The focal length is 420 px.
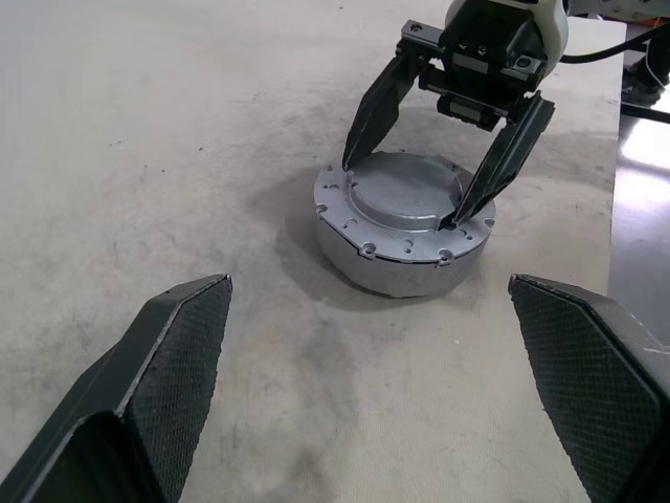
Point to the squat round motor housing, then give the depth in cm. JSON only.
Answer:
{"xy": [393, 264], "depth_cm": 18.5}

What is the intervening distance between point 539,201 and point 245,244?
18.6 centimetres

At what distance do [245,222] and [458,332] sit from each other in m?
0.132

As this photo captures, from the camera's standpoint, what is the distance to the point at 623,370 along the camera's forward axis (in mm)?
62

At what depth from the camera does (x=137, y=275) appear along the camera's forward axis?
21.3 cm

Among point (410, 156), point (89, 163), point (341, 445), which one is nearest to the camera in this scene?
point (341, 445)

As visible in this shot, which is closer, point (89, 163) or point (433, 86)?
point (433, 86)

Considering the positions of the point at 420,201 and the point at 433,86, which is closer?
the point at 420,201

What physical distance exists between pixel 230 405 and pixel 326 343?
49mm

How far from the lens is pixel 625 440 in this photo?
61 millimetres

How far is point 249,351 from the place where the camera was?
0.186 m

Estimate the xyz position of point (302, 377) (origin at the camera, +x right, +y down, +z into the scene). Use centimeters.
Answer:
(-1.5, 5.4, 17.9)

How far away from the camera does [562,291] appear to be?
8.3cm

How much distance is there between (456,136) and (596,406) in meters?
0.272

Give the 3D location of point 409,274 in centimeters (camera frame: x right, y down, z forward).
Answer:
(3.3, 1.0, 18.8)

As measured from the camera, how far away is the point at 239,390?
17.4 centimetres

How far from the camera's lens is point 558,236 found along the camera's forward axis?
0.796 feet

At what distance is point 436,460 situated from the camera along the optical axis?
158 millimetres
